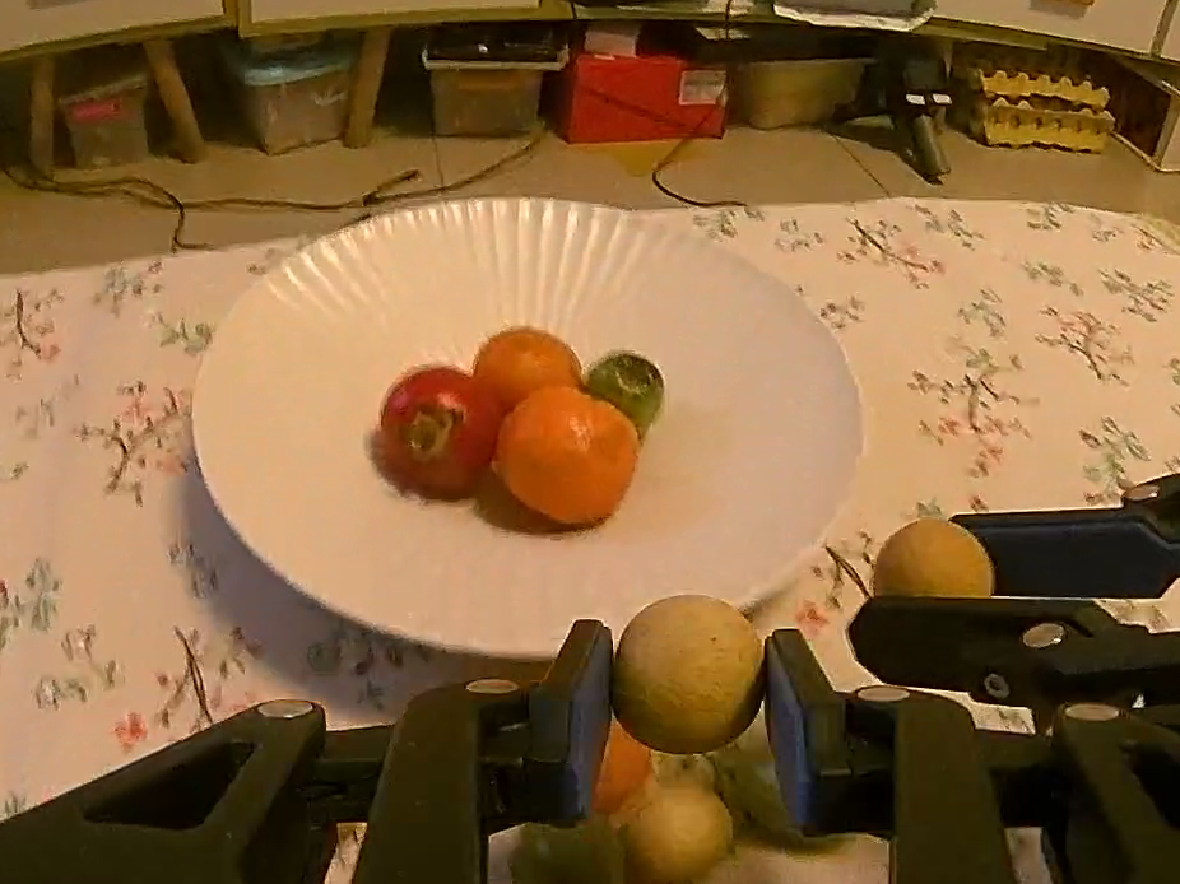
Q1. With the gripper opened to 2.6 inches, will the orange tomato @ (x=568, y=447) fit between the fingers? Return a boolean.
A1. True

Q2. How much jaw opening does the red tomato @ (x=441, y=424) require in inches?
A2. Approx. 1.4 inches

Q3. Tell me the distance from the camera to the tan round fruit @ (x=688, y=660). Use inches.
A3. Approx. 5.5 inches

